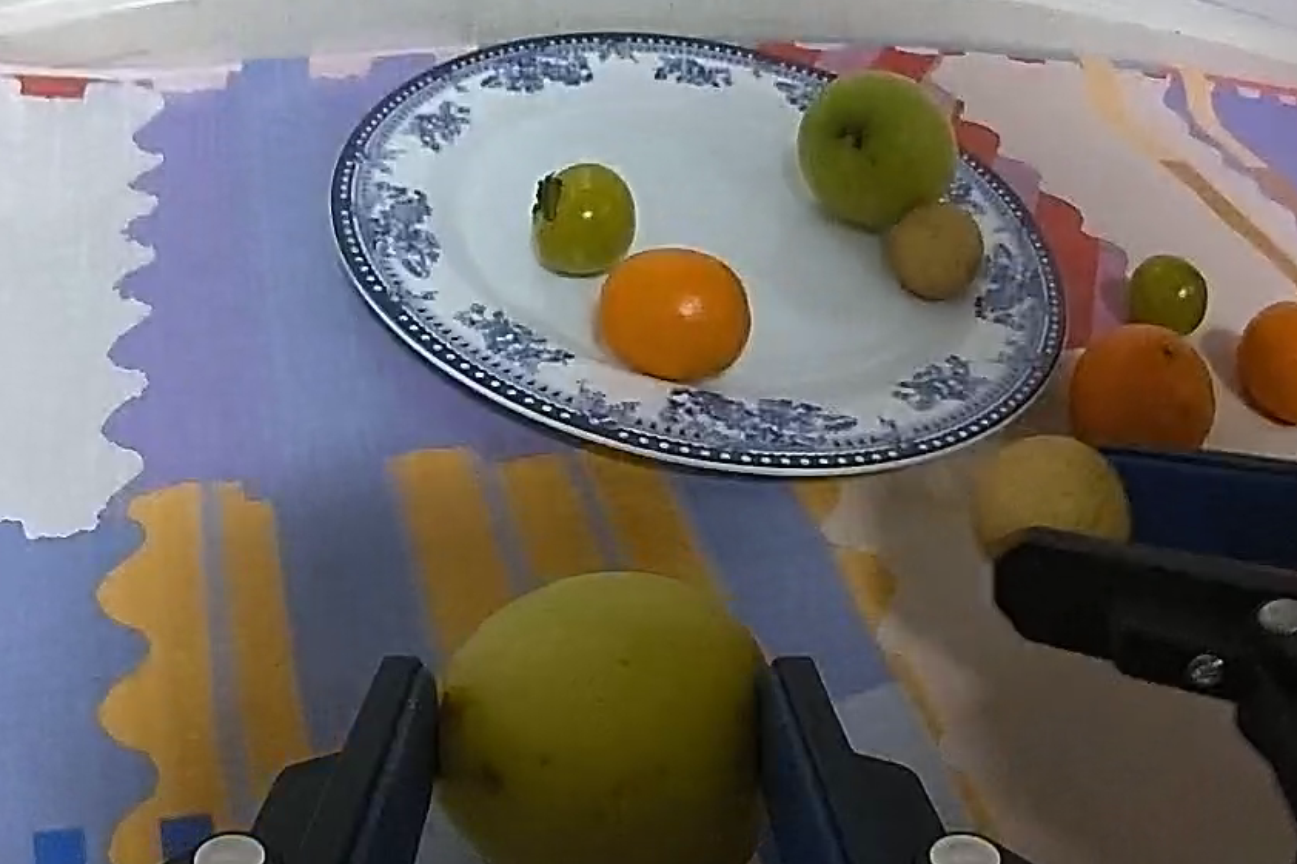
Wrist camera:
Operator: With +z pointing forward from the camera, does the large yellow-green fruit seen at column 601, row 710 have the lesser z coordinate compared with the orange fruit seen at column 669, row 307?
Robot: Yes.
Operator: Suppose a cable pulls the large yellow-green fruit seen at column 601, row 710 and the orange fruit seen at column 669, row 307 toward the lens at the same speed. Does the large yellow-green fruit seen at column 601, row 710 arrive first?
Robot: Yes.
